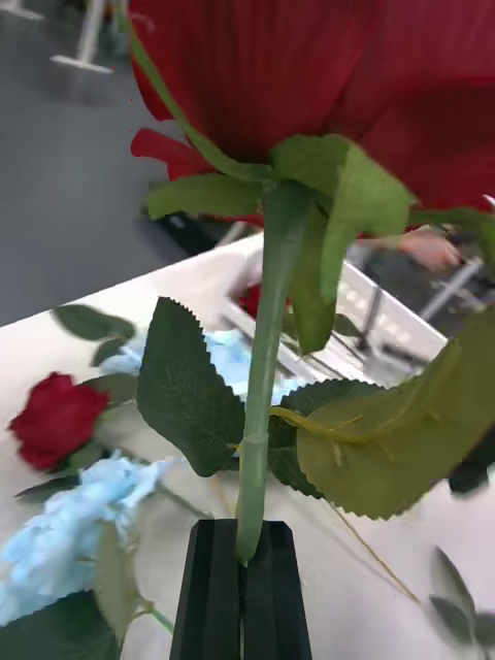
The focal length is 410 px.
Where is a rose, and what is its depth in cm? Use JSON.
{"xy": [56, 418], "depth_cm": 33.0}
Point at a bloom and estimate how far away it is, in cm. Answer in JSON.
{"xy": [61, 551], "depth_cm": 22.6}
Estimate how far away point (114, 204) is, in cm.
224.3
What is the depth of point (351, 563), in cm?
43.6
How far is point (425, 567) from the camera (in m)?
0.479
